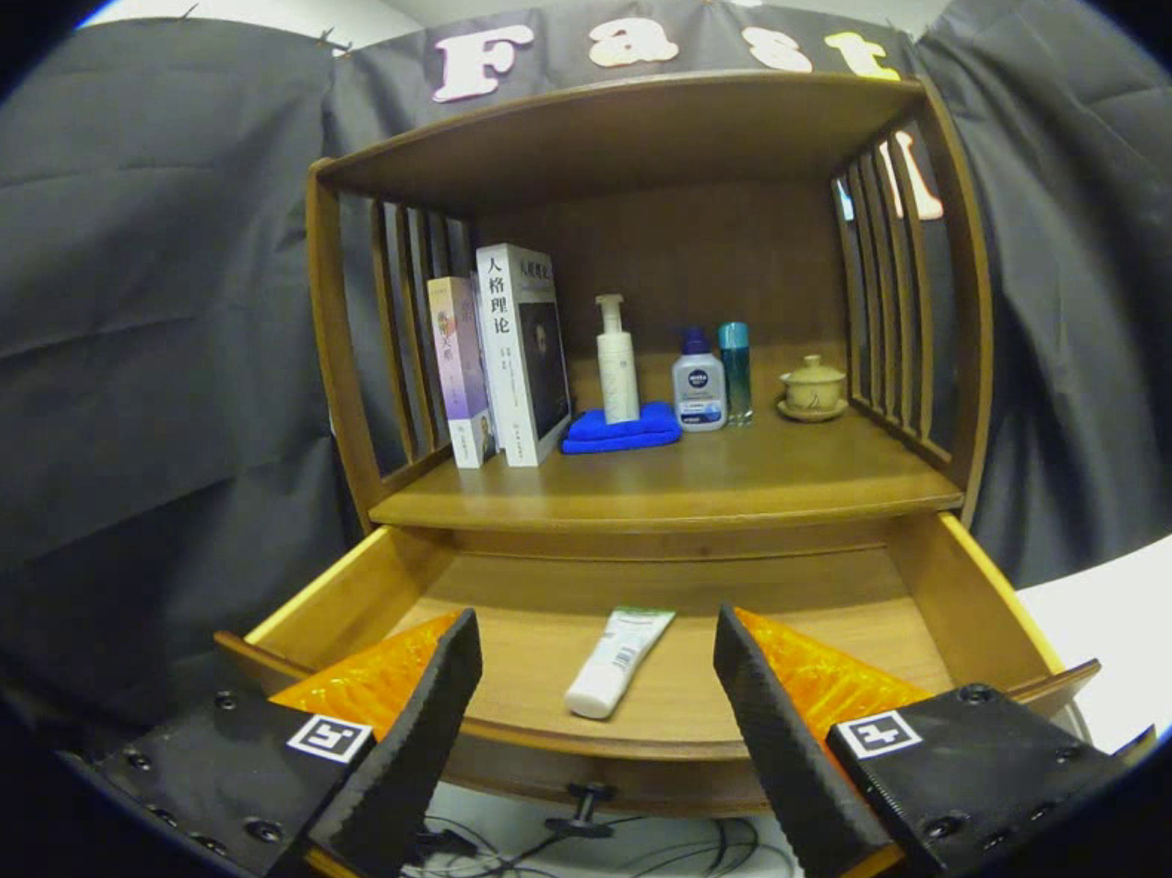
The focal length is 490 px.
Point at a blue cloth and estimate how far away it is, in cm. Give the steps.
Pixel: (597, 436)
Endpoints: (566, 435), (676, 421)
Size in pixels = √((676 - 566)² + (435 - 421)²) = 111 px
Physical size ≈ 12.5 cm
Depth = focal length · physical size / size in pixels = 490 · 12.5 / 111 = 55.2 cm
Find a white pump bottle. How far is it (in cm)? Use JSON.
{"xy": [616, 343], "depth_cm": 57.8}
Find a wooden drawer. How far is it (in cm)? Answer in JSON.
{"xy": [886, 588], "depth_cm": 36.8}
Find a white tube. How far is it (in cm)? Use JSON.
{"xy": [635, 625], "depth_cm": 36.3}
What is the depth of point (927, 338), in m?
0.371
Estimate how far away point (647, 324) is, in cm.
66.5
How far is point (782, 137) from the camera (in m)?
0.396
